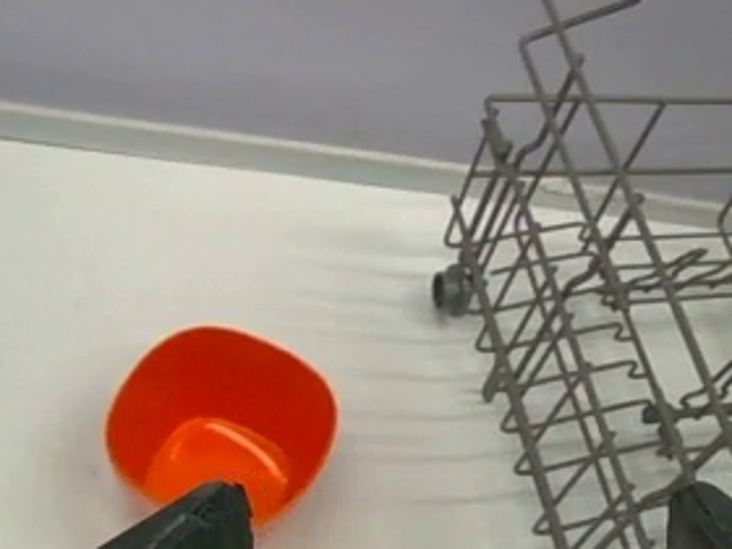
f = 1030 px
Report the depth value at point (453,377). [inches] It's about 26.3in away.
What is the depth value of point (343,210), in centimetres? About 74.0cm from the camera.
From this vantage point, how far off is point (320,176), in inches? That's 29.8in.
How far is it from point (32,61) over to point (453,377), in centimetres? About 34.6cm apart.
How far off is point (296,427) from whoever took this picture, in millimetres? Looks like 592mm.
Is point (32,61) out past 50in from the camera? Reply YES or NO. NO
